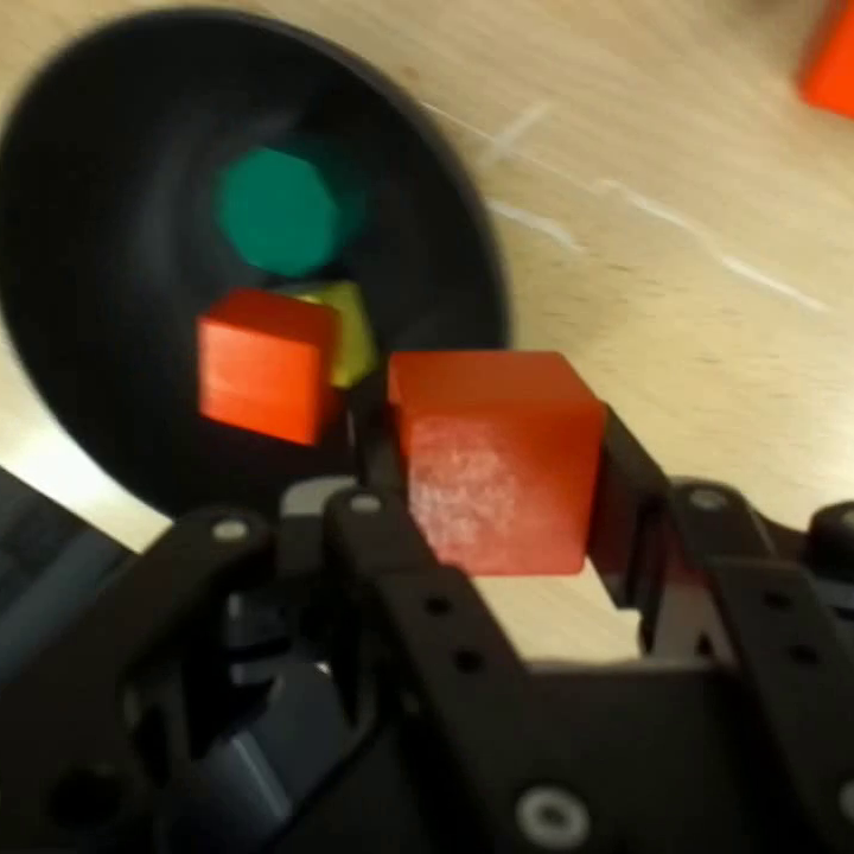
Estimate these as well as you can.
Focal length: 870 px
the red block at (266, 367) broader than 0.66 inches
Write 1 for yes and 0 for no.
1
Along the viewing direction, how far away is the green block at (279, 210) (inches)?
10.5
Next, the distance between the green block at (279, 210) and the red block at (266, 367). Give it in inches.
1.9
